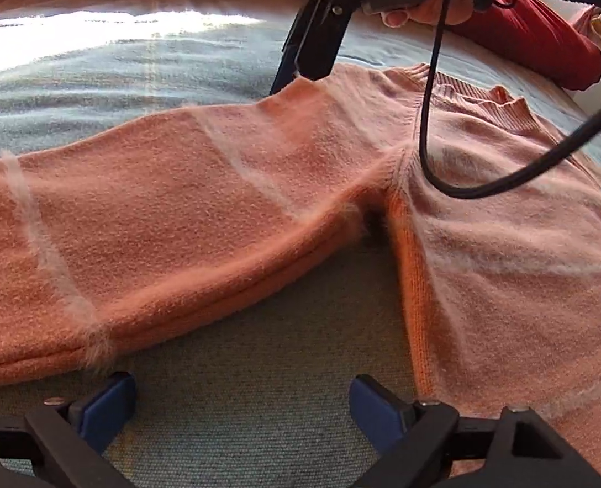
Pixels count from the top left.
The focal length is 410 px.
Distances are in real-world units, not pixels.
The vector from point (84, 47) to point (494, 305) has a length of 36 cm.
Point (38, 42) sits 28 cm from the camera.
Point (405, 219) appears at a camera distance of 18 cm.
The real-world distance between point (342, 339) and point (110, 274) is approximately 10 cm.
